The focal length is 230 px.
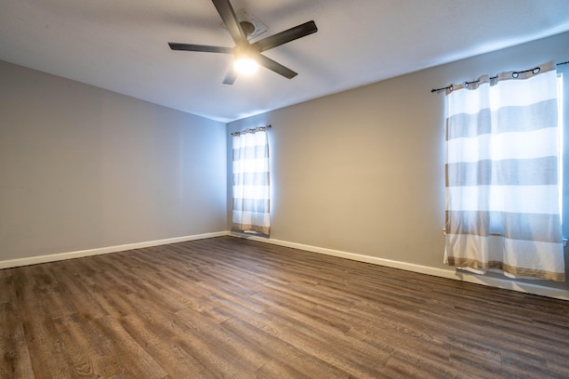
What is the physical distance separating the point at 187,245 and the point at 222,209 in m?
1.22

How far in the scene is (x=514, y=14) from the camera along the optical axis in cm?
192

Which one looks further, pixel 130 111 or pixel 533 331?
pixel 130 111

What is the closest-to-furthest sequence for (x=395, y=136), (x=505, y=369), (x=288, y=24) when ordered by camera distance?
(x=505, y=369)
(x=288, y=24)
(x=395, y=136)

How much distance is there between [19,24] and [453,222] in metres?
4.65

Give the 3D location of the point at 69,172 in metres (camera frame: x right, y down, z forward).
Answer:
(-2.99, -0.24, 3.16)

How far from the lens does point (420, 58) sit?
8.38 feet

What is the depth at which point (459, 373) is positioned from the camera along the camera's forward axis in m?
1.20

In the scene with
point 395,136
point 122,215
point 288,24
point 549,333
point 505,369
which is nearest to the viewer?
point 505,369

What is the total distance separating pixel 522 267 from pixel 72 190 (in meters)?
5.31

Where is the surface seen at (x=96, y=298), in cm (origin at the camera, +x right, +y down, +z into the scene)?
(-165, 96, 199)

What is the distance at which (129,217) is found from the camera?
12.1 ft

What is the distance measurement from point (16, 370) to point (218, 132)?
439cm

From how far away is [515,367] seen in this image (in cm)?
125

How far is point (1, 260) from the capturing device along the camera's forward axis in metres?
2.68

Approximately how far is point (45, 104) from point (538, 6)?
208 inches

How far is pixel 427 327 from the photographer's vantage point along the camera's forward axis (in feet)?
5.30

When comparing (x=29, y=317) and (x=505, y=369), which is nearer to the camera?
(x=505, y=369)

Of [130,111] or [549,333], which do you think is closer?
[549,333]

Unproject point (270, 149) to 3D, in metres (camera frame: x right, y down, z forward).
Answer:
(-0.27, -0.75, 4.30)

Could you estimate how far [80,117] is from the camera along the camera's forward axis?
3254mm

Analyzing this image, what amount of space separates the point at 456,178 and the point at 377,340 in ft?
6.41

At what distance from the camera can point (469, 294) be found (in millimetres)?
2150
